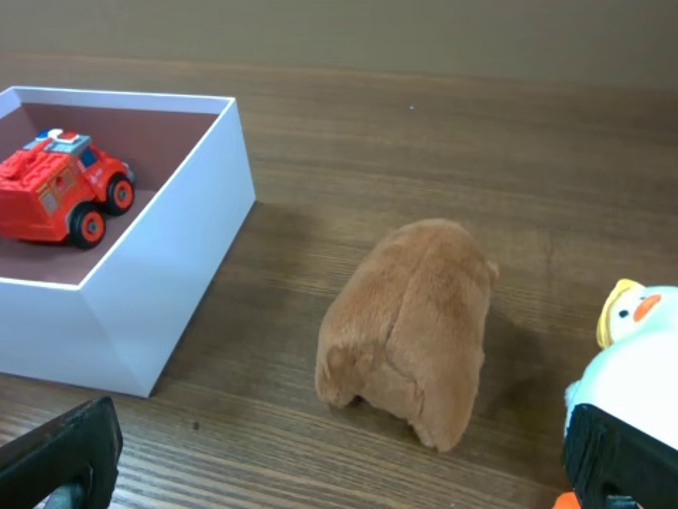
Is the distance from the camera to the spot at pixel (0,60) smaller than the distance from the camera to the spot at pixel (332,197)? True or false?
false
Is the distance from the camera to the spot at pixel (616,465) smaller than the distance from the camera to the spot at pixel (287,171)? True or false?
true
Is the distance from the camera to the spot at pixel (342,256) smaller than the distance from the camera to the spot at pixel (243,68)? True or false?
true
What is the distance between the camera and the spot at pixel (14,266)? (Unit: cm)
34.6
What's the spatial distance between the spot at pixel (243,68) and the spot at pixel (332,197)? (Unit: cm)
32.2
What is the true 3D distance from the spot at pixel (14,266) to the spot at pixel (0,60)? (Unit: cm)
51.1
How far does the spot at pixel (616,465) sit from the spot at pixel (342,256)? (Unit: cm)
26.8
